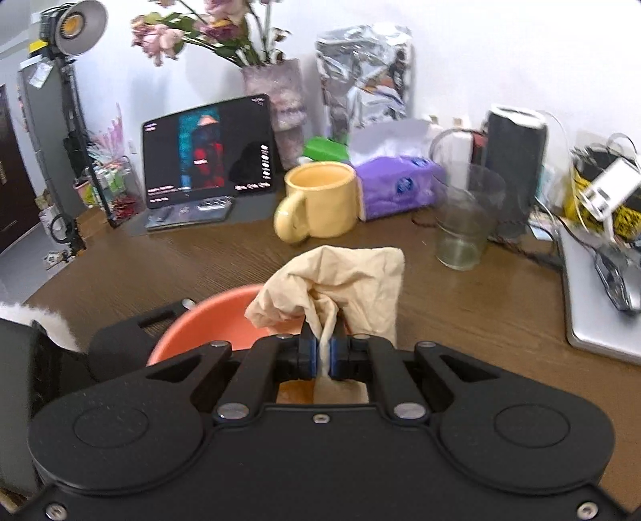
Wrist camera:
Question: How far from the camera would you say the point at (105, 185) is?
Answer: Roughly 136.8 centimetres.

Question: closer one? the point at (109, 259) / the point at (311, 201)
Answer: The point at (311, 201).

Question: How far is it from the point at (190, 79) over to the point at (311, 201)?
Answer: Roughly 85.8 centimetres.

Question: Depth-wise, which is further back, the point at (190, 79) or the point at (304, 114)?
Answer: The point at (190, 79).

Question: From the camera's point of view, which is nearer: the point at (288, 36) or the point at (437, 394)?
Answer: The point at (437, 394).

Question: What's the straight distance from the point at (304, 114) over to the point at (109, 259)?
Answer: Roughly 48.1 centimetres.

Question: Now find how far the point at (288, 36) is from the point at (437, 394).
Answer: Roughly 72.1 centimetres.

